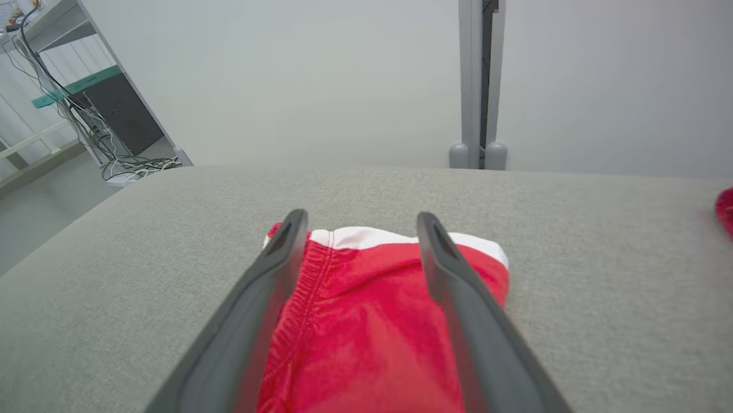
### How far apart, point to point, are the surface at (661,190) and the garment located at (367,320)? Answer in cm.
28

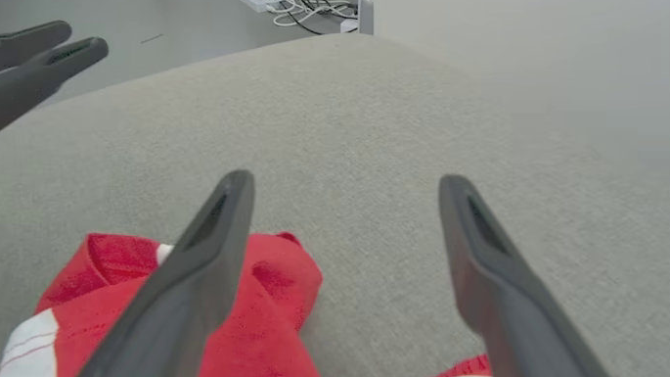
### How far apart, point to point, are the surface at (90,275) and the surface at (544,212)? Answer in cm.
26

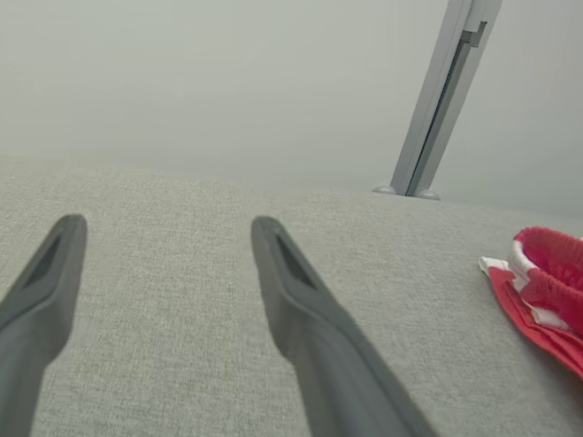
### How far apart, point to point, are the surface at (71,118) and the surface at (341,431)? Answer in cm.
74

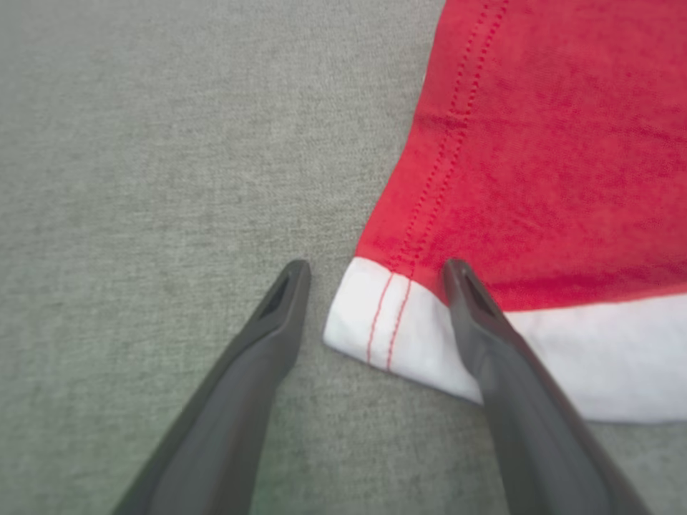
### How far apart, point to point, are the surface at (366,46) and the surface at (59,85)? Answer in cm.
14

